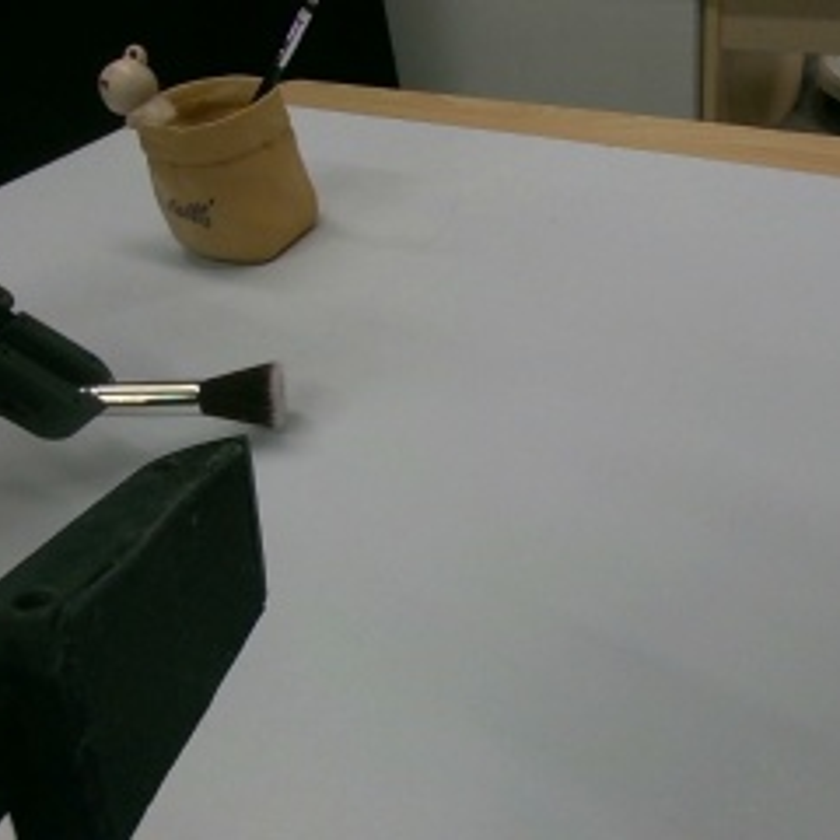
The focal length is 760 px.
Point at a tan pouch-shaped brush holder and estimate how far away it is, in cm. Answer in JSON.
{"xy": [232, 183], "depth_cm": 38.0}
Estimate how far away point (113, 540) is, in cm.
6.8
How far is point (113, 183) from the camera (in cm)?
52.6
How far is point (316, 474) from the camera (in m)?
0.285
